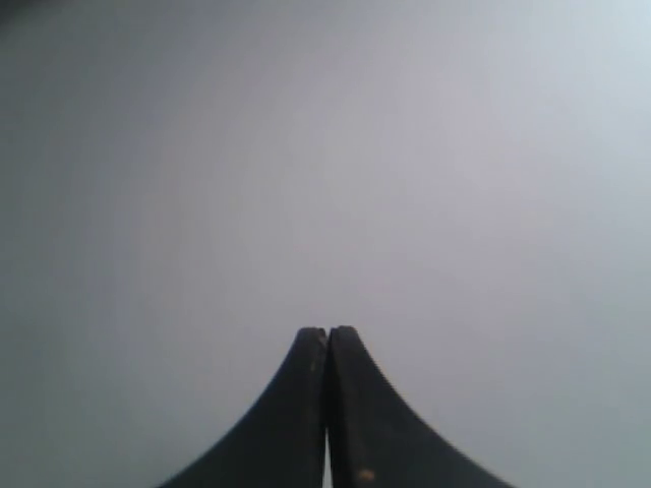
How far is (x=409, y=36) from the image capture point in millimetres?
825

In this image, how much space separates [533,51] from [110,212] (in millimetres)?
726

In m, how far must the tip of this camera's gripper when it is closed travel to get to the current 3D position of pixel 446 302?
0.610

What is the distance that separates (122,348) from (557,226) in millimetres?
668

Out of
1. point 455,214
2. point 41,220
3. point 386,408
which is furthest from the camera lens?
point 41,220

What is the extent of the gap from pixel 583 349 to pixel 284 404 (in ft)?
2.181

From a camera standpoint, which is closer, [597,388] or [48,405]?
[597,388]

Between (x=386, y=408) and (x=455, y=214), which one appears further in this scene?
(x=455, y=214)

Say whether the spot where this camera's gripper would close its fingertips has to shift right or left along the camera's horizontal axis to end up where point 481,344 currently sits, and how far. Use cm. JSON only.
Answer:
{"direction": "right", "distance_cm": 21.0}

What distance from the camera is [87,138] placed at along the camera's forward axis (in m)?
0.892

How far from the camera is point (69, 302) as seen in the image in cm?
81.9

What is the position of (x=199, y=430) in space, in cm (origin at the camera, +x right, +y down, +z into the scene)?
(-17.9, 29.7, 72.9)

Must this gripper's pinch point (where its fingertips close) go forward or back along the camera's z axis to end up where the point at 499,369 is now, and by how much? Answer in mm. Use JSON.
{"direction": "forward", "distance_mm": 541}

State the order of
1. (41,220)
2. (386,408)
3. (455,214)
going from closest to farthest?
(386,408) → (455,214) → (41,220)

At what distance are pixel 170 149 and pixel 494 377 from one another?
61.7 cm

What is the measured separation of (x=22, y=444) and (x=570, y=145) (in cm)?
92.4

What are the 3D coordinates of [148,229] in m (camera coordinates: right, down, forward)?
(-0.289, 0.007, 0.827)

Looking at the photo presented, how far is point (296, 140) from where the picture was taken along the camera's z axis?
0.818 m

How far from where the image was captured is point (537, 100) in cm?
75.0

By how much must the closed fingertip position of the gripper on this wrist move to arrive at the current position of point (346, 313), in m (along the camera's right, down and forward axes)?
(0.031, 0.095, 0.608)

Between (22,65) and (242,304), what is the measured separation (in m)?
0.644

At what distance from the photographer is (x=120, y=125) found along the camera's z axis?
34.91 inches

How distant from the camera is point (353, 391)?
86mm

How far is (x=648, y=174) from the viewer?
68.4 cm

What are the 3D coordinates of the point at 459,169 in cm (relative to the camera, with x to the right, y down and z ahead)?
(20.1, -8.3, 74.7)

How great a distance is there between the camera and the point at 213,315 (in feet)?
2.523
